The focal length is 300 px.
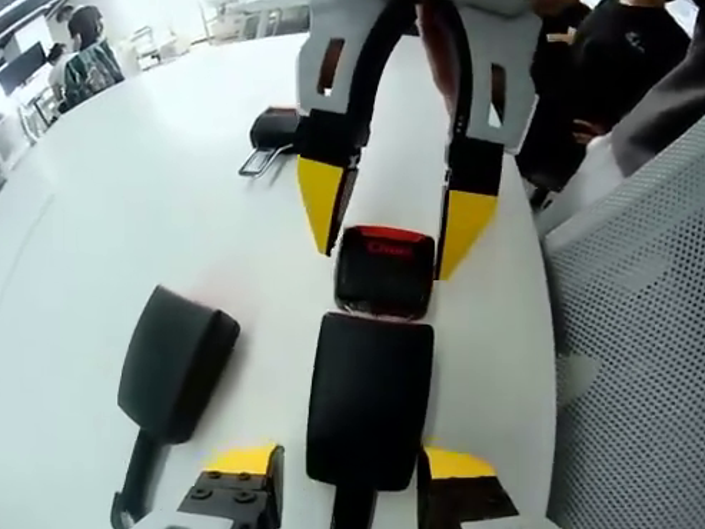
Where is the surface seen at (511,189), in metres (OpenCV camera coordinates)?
(0.127, -0.063, 0.216)

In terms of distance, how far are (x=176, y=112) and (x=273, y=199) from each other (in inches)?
9.34

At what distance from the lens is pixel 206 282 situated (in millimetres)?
174

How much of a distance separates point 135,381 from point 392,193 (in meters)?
0.197

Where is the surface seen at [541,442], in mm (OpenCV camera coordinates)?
(106, 94, 122)

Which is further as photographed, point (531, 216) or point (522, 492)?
point (531, 216)

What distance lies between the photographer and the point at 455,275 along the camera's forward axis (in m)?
0.175

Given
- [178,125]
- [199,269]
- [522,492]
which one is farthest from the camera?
[178,125]

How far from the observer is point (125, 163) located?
0.252 meters

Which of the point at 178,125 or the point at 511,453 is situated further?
the point at 178,125

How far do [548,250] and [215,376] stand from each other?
9.10 inches

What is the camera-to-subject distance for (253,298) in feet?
0.554

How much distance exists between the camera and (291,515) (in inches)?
4.26

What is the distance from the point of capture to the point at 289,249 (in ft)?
0.608

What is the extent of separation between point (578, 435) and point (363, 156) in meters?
0.251

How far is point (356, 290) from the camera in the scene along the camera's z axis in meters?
0.146

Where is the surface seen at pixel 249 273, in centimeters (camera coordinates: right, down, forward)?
(-6.2, 0.5, 17.7)

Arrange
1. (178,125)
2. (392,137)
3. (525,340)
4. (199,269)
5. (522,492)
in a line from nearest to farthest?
1. (522,492)
2. (525,340)
3. (199,269)
4. (392,137)
5. (178,125)

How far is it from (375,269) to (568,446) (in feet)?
0.551

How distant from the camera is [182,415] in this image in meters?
0.116

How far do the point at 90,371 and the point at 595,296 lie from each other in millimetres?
341

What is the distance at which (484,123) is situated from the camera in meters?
0.103
